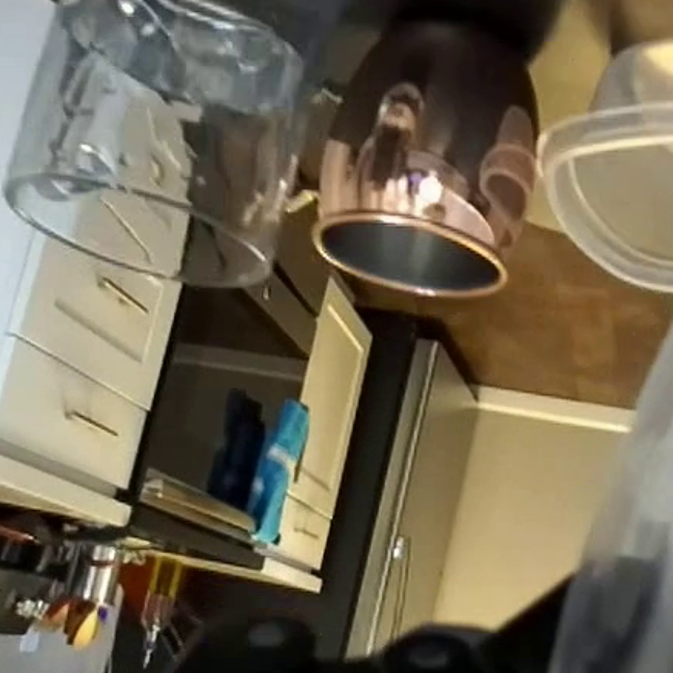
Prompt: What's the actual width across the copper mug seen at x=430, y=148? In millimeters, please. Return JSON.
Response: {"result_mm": 86}

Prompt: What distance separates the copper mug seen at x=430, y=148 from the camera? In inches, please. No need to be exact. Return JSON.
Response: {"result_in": 17}

